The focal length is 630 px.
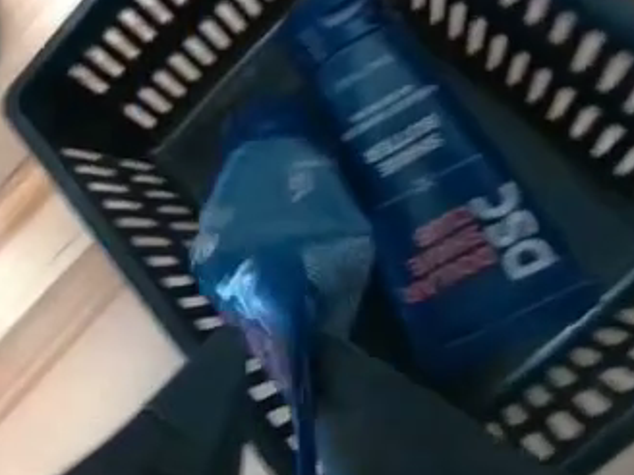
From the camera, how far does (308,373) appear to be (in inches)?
3.93

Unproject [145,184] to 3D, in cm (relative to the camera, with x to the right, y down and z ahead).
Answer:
(-5.2, -1.6, 18.5)

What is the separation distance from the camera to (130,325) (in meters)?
0.200

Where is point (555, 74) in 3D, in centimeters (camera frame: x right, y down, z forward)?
(5.4, -3.8, 15.5)

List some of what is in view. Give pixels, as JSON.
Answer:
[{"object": "crinkled blue tube", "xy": [277, 232]}]

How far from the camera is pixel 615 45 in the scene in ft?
0.437

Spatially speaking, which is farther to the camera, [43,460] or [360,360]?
[43,460]

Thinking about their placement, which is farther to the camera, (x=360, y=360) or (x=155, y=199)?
(x=155, y=199)

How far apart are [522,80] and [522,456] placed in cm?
11.9

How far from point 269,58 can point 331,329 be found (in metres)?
0.114

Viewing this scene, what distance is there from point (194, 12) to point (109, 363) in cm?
11.4

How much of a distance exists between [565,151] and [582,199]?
1.3 centimetres

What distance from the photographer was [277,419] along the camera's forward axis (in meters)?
0.136

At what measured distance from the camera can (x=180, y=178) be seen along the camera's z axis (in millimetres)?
197

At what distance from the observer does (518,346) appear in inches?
6.49

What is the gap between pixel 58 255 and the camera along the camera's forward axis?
0.692 feet

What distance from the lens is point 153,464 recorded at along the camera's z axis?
0.060 metres
